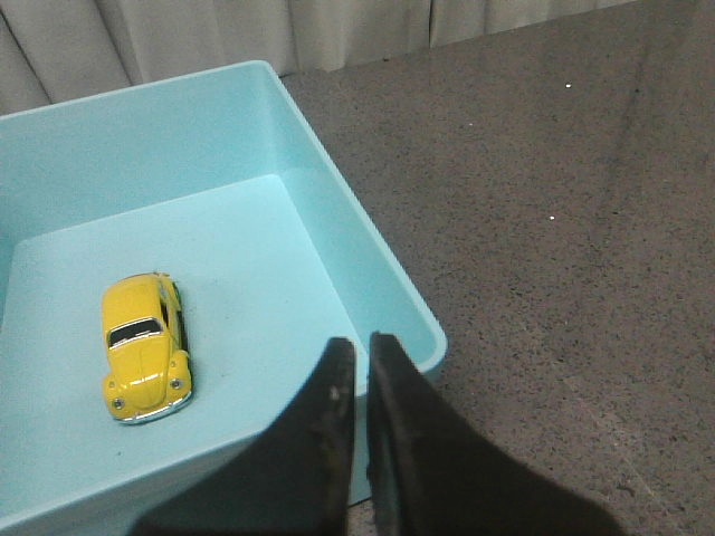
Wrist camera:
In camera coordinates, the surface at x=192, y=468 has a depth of 189 millimetres.
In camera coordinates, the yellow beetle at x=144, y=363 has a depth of 306 millimetres.
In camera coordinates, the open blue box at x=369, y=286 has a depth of 289 millimetres.
